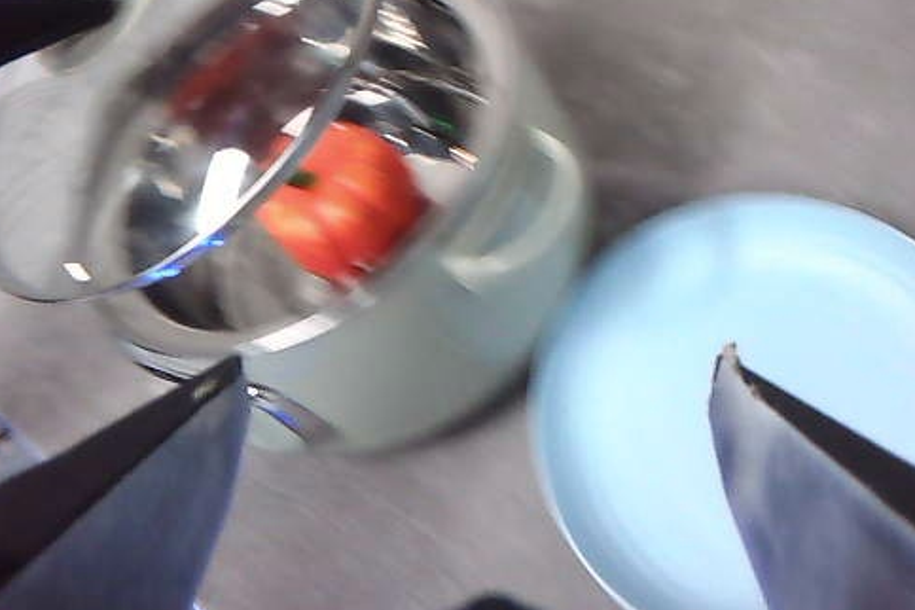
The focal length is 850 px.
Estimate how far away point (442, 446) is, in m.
0.435
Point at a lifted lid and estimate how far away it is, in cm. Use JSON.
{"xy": [184, 46], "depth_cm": 43.7}
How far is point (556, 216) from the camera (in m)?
0.332
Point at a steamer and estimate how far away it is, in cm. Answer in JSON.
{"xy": [429, 311], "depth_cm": 35.1}
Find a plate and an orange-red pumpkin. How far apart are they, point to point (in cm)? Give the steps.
Plate: pixel (826, 330), depth ≈ 38.8 cm
Orange-red pumpkin: pixel (345, 199), depth ≈ 40.8 cm
Difference across the image ≈ 22.9 cm
Depth difference = 40.8 - 38.8 = 2.0 cm
Total distance = sqrt(difference across the image^2 + depth difference^2) = sqrt(22.9^2 + 2.0^2) = 23.0 cm
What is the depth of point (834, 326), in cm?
38.7
